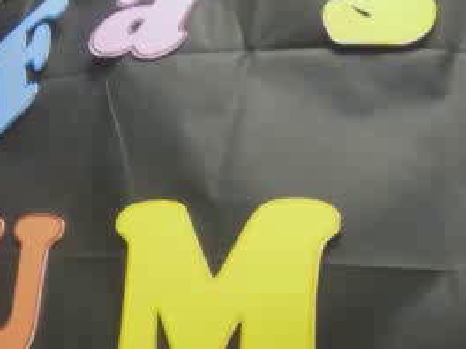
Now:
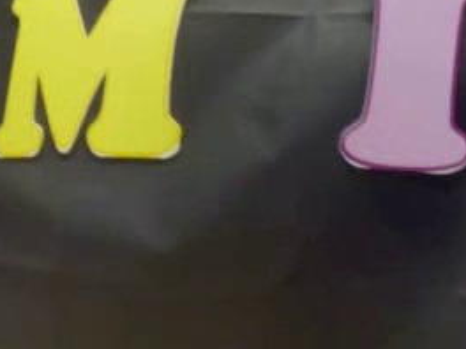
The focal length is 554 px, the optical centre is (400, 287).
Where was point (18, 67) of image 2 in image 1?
[132, 297]
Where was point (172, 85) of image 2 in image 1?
[316, 340]
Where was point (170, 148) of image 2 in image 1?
out of view
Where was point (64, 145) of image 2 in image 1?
out of view
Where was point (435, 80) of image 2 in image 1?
out of view
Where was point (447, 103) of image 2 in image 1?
out of view
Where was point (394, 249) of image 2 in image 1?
out of view
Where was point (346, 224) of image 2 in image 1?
out of view
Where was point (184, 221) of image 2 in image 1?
out of view
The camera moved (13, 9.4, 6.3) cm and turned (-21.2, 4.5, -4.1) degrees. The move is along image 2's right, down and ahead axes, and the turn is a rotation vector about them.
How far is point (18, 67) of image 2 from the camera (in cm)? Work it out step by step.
In image 1: (132, 297)
Lens distortion: too large to triangulate
Depth by eye ≈ 62.2 cm
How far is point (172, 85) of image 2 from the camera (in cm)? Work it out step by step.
In image 1: (316, 340)
Lens distortion: too large to triangulate
Depth by eye ≈ 64.2 cm
